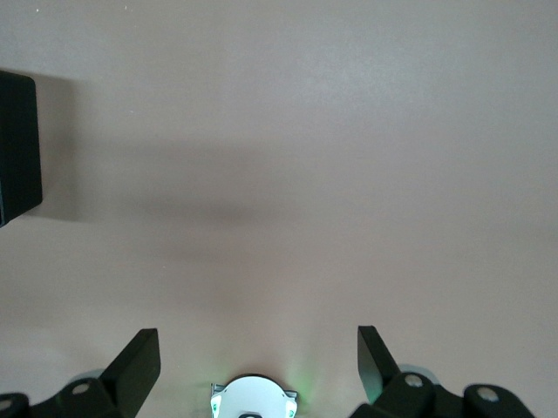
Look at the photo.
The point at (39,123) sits 0.576 meters from the camera.
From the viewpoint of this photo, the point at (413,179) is 0.591 meters away.
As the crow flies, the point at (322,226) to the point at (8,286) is 0.640 meters.
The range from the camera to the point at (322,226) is 0.620 meters.
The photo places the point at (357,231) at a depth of 0.621 meters.
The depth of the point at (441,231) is 0.617 meters.
